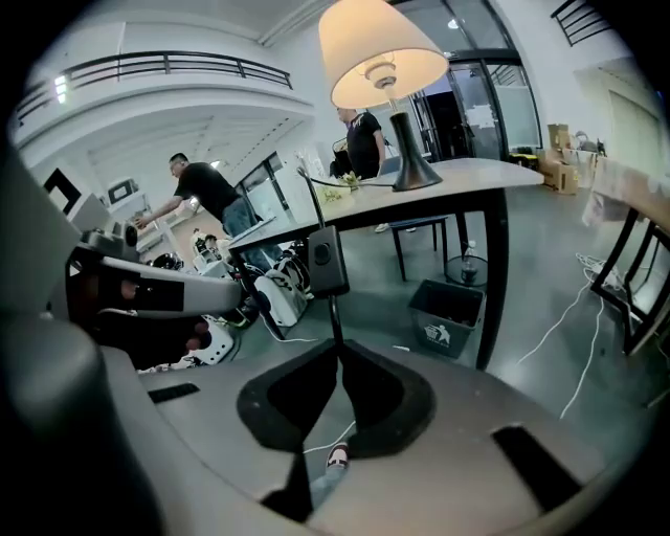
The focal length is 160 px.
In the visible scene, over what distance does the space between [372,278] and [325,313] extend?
0.457 m

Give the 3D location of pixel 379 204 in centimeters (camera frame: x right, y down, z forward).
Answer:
(6.7, -9.9, 25.3)

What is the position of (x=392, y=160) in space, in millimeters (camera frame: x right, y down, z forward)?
(412, -812, 1096)

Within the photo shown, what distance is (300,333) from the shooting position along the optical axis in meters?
1.038

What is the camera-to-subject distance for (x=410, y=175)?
0.245 m

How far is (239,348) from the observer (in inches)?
43.70

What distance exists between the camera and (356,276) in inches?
53.74

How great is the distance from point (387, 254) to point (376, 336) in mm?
853

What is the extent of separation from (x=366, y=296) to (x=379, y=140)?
4.997 feet

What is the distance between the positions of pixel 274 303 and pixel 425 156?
10.657 feet

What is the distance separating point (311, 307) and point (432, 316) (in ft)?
3.070

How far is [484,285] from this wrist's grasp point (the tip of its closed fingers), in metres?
0.743

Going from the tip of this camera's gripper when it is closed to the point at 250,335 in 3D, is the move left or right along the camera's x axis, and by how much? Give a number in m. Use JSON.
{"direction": "left", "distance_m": 0.763}

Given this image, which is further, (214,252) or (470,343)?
(214,252)

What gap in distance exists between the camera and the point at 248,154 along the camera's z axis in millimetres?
3711

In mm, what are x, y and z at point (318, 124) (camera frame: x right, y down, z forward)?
(-453, -3016, 2771)

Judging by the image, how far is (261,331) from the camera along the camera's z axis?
1.207 meters

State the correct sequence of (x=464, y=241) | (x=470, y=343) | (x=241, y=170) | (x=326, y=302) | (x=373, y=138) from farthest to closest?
1. (x=241, y=170)
2. (x=373, y=138)
3. (x=326, y=302)
4. (x=464, y=241)
5. (x=470, y=343)

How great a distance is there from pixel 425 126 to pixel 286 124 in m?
3.010

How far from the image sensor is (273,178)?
423.1 centimetres

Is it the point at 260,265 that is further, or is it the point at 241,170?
the point at 241,170

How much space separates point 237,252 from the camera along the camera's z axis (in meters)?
0.727

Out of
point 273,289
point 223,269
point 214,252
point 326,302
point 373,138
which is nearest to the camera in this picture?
point 273,289

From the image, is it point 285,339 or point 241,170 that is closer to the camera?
point 285,339

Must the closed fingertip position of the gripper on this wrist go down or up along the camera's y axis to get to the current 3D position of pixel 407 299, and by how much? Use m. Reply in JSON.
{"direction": "down", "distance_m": 0.176}

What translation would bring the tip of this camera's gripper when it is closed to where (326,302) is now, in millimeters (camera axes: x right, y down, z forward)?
(-100, 249, 1116)

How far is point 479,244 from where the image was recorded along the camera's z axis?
108.6 cm
